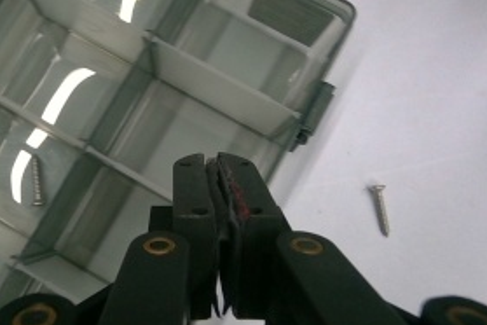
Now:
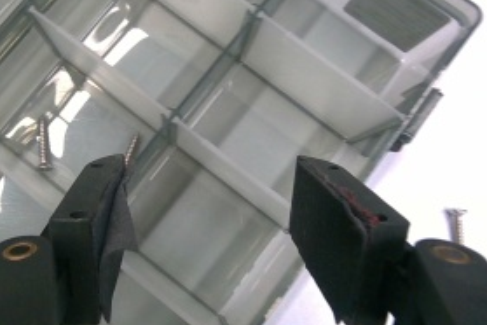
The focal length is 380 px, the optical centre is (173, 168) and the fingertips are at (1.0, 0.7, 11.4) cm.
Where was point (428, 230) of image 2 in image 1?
[354, 210]
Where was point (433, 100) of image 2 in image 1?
[328, 92]
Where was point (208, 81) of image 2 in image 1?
[119, 106]
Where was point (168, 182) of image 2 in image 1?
[105, 202]
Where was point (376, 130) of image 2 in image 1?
[284, 126]
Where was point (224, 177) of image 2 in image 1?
[155, 190]
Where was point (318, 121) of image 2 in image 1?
[238, 123]
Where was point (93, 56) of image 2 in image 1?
[6, 102]
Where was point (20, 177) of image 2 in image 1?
out of view
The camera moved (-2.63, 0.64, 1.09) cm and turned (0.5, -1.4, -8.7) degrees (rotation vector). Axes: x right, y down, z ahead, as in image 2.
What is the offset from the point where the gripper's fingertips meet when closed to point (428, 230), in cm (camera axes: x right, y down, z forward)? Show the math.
In image 1: (354, 210)
Lens distortion: small
With the camera's turn undone = (354, 210) rotated by (-0.5, 1.4, 8.7) degrees = (357, 242)
Shift in x = 357 - 428 = -71 px
Pixels from centre = 357 - 173 = 184 px
Depth = (focal length * move right - pixels from centre * move ahead) / shift = (380 * (-2.63) - 184 * 1.09) / (-71) = (-999.4 - 200.56) / (-71) = -1199.96 / (-71) = 16.9 cm
Right of the camera = (x - centre x) * depth / focal length = (428 - 173) * 16.9 / 380 = 11.3 cm
Down from the camera = (y - centre y) * depth / focal length = (230 - 168) * 16.9 / 380 = 2.8 cm
From the fingertips = (right, down, depth) - fingertips = (11.3, 2.8, 16.9) - (1.0, 0.7, 11.4) = (10.3, 2.1, 5.5) cm
Would the fingertips close on that exact spot? no
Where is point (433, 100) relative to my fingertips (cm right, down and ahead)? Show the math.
In image 1: (328, 92)
Lens distortion: small
With the camera's turn undone = (328, 92) rotated by (-0.5, 1.4, 8.7) degrees = (348, 120)
Shift in x = 348 - 433 = -85 px
Pixels from centre = 348 - 173 = 175 px
Depth = (focal length * move right - pixels from centre * move ahead) / shift = (380 * (-2.63) - 175 * 1.09) / (-85) = (-999.4 - 190.75) / (-85) = -1190.15 / (-85) = 14.0 cm
Right of the camera = (x - centre x) * depth / focal length = (433 - 173) * 14.0 / 380 = 9.6 cm
Down from the camera = (y - centre y) * depth / focal length = (100 - 168) * 14.0 / 380 = -2.5 cm
From the fingertips = (right, down, depth) - fingertips = (9.6, -2.5, 14.0) - (1.0, 0.7, 11.4) = (8.6, -3.2, 2.6) cm
Would the fingertips close on that exact spot? no
